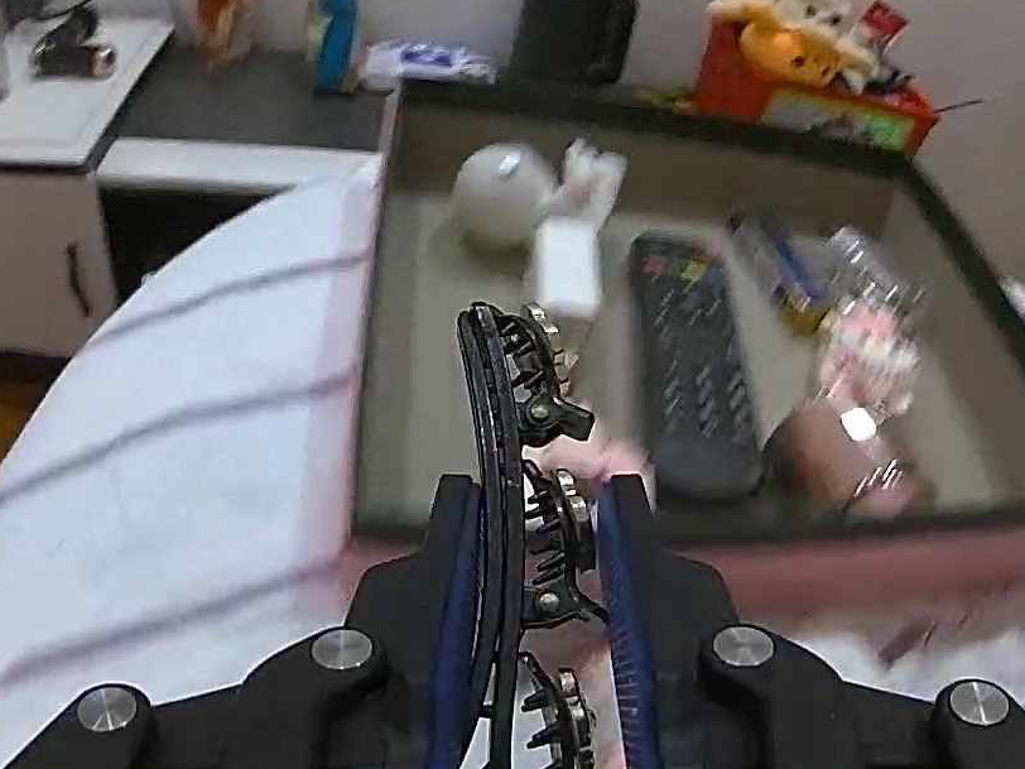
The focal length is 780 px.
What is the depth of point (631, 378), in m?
0.308
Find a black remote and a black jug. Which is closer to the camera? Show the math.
Black remote: at (701, 435), depth: about 26.7 cm
Black jug: at (582, 6), depth: about 99.0 cm
Compare the depths: 26.7 < 99.0
Answer: black remote
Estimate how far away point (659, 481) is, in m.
0.254
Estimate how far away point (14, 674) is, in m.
0.170
